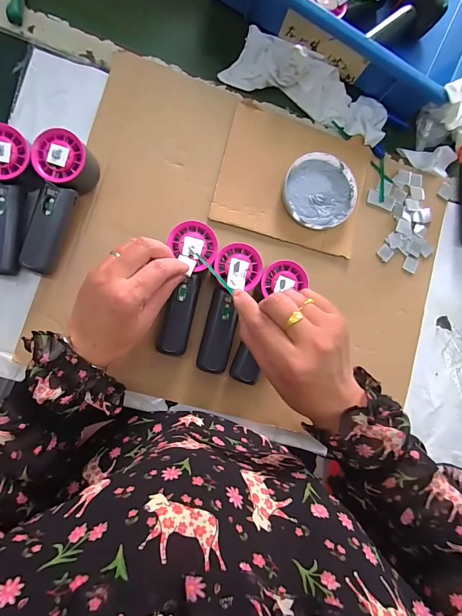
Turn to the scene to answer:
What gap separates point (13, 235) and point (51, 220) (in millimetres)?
45

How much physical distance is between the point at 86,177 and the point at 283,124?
273 mm

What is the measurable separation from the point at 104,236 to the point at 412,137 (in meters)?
0.480

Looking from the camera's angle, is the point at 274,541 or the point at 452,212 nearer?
the point at 274,541

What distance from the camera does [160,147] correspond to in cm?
42.4

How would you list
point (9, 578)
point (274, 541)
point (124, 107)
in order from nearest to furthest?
point (9, 578) → point (274, 541) → point (124, 107)

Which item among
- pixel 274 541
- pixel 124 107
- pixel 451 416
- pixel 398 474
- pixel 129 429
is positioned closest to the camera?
pixel 274 541

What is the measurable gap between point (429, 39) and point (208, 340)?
1.967 feet

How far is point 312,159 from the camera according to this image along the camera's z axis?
1.445 ft

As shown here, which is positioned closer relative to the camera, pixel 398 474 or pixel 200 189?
pixel 398 474

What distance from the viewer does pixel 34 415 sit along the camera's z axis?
0.295m

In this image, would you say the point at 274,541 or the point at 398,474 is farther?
the point at 398,474

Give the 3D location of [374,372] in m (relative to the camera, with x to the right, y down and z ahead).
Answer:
(0.198, 0.089, 0.443)

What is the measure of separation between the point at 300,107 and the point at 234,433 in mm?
459

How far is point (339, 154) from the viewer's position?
0.458m

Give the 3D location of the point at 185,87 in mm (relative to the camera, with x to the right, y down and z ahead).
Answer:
(-61, -294, 430)

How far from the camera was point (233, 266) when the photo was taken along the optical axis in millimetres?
380

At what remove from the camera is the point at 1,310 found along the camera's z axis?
1.259 ft

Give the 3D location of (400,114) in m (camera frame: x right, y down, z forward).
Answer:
(0.267, -0.305, 0.508)

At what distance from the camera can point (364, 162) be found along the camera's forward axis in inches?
18.38

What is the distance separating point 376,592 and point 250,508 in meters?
0.087

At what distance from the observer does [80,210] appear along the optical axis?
0.398 metres

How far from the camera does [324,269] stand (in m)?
0.453
